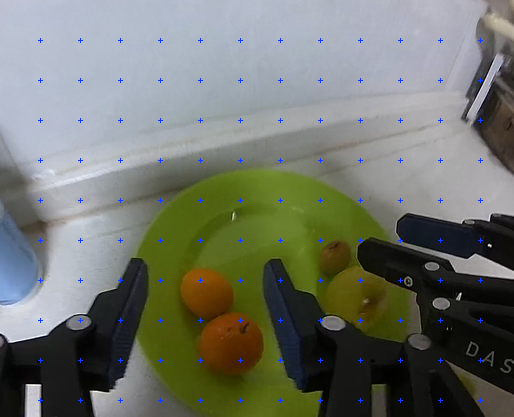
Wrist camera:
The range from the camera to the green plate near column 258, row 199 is 0.272 m.
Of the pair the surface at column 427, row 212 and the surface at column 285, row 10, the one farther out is the surface at column 427, row 212.
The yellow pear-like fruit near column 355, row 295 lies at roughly 0.188 m from the camera.
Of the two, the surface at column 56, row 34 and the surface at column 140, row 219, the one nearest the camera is the surface at column 56, row 34.
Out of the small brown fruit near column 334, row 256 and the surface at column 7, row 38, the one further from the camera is the small brown fruit near column 334, row 256.
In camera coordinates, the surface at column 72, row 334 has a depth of 0.066 m.
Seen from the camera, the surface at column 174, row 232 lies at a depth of 0.231 m.
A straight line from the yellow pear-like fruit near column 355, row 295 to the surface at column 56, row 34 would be 0.255 m long.
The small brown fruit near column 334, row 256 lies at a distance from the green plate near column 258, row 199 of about 0.085 m.
